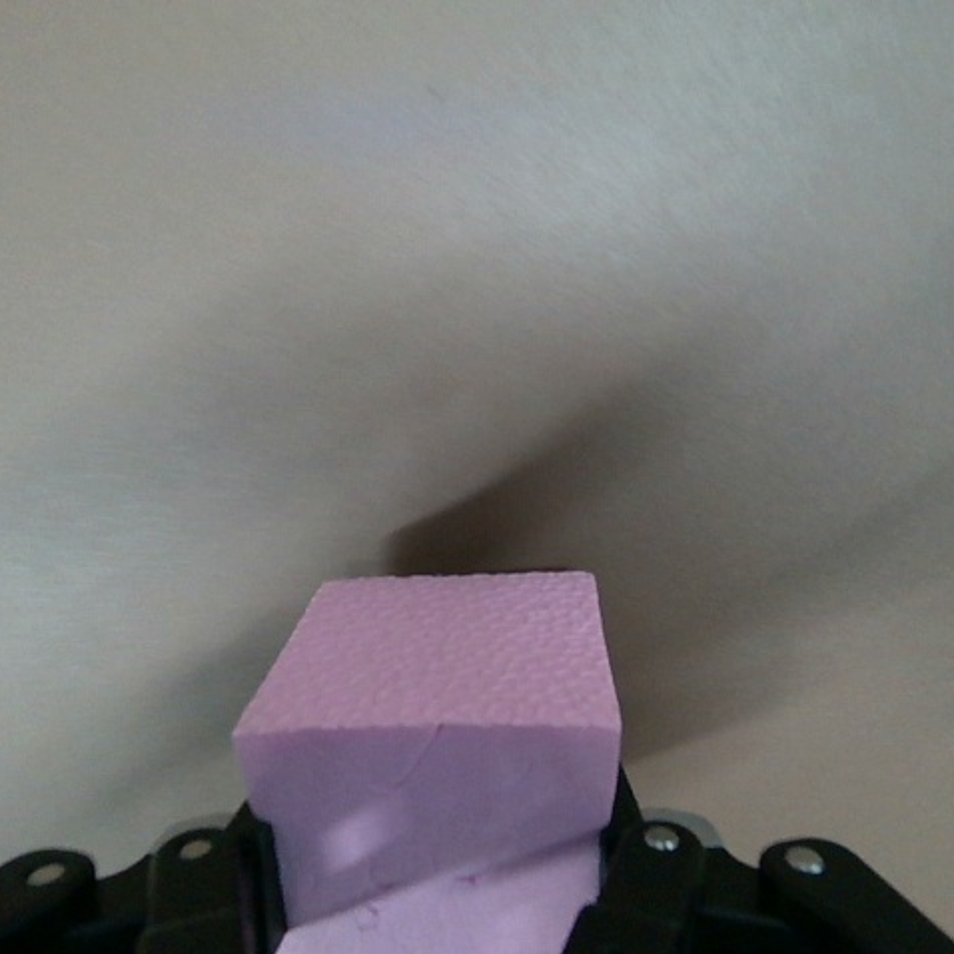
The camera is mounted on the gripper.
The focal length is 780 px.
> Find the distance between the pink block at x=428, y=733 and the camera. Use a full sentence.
The estimated depth of the pink block at x=428, y=733 from the camera is 118 mm.
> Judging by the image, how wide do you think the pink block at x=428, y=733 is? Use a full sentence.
The pink block at x=428, y=733 measures 62 mm across.
